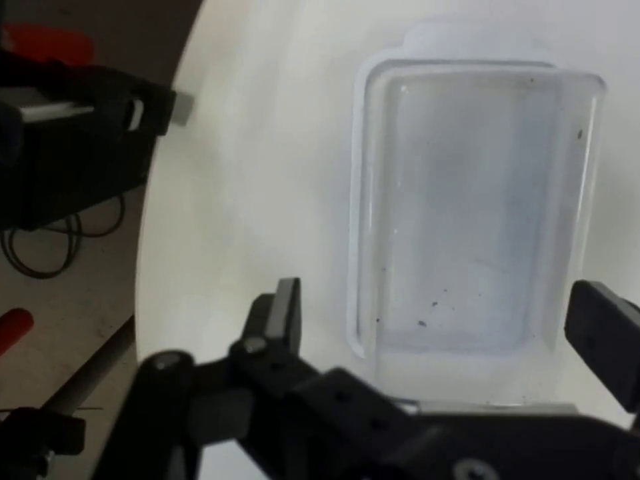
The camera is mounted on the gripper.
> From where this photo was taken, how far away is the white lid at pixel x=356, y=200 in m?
0.269 metres
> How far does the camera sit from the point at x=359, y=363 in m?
0.298 metres
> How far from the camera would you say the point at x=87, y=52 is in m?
0.316 metres
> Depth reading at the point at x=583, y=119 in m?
0.249 metres
